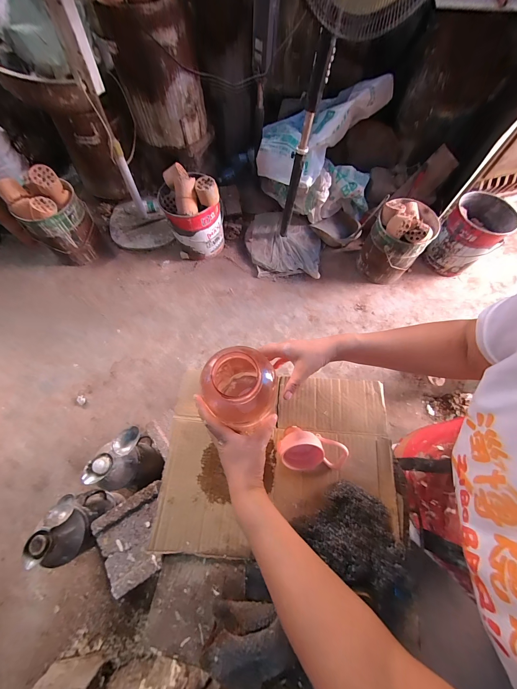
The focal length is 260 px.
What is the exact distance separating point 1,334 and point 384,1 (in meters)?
2.064

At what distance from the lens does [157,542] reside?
405 millimetres

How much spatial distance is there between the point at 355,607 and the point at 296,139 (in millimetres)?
1730

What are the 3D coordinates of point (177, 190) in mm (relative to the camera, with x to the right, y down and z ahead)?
(-390, -741, 1255)

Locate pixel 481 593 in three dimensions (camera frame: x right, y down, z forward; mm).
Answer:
(187, 208, 219)

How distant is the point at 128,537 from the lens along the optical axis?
70.6cm

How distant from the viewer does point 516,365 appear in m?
0.227

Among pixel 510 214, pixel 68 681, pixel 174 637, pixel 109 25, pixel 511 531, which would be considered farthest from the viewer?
pixel 510 214

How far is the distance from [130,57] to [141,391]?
1525mm

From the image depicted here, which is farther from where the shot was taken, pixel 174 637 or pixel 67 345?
pixel 67 345

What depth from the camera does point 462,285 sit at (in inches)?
60.09

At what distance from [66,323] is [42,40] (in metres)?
1.218

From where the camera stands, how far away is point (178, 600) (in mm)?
384

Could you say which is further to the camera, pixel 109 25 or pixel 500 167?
pixel 500 167

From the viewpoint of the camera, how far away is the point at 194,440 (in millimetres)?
474

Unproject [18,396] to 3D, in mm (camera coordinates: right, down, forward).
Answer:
(-1143, 248, 1250)

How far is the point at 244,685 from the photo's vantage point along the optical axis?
1.143 feet

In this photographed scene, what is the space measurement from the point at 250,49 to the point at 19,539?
104.67 inches

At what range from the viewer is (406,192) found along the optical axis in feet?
5.033

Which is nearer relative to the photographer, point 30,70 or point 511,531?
point 511,531

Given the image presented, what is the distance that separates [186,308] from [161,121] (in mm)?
985

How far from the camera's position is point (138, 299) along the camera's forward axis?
1.483 metres

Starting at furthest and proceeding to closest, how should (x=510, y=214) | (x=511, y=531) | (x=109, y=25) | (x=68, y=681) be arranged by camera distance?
(x=510, y=214) → (x=109, y=25) → (x=68, y=681) → (x=511, y=531)
